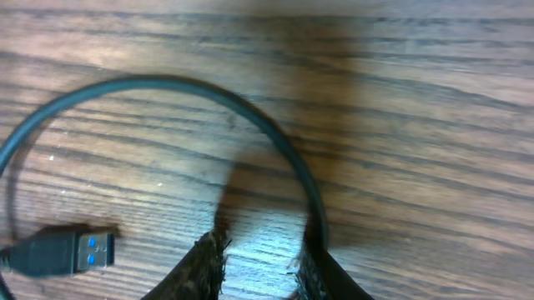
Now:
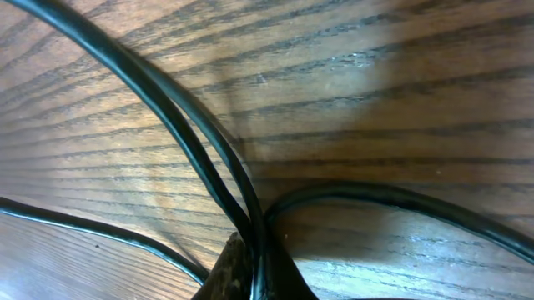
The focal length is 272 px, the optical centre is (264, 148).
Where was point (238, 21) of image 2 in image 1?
out of view
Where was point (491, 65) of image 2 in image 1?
out of view
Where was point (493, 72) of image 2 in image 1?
out of view
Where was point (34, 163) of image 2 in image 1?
out of view
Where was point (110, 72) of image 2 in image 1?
out of view
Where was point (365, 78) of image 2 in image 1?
out of view
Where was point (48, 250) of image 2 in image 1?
out of view
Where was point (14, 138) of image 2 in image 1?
out of view
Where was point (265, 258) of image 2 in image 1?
on the gripper
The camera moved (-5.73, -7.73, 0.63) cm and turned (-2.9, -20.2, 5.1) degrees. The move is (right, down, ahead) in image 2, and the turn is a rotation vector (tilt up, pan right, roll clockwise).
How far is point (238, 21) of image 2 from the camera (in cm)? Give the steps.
In image 1: out of view, so can't triangulate
Depth ≈ 6.8 cm
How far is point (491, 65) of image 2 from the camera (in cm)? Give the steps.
In image 1: out of view, so can't triangulate
Depth ≈ 5.1 cm
